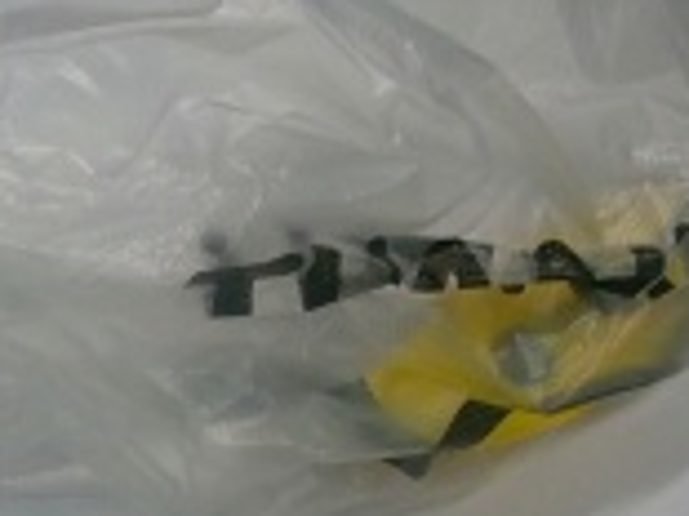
The distance from the bag located at (135,175) to the point at (540,304) is 0.081 m.
The range from the camera to the bag located at (135,175) is 0.139 m.
From the viewpoint of this photo, the point at (95,251) is 0.136 m away.
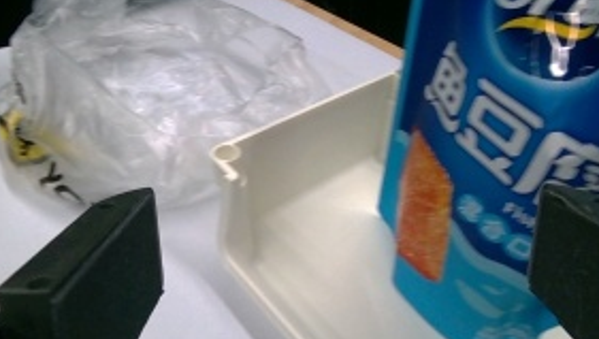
The distance from the point at (276,335) to the blue snack pouch located at (538,135) is 0.194 m.
The range from the camera to the blue snack pouch located at (538,135) is 0.195 m.
From the viewpoint of this photo, the point at (171,56) is 0.519 m away.
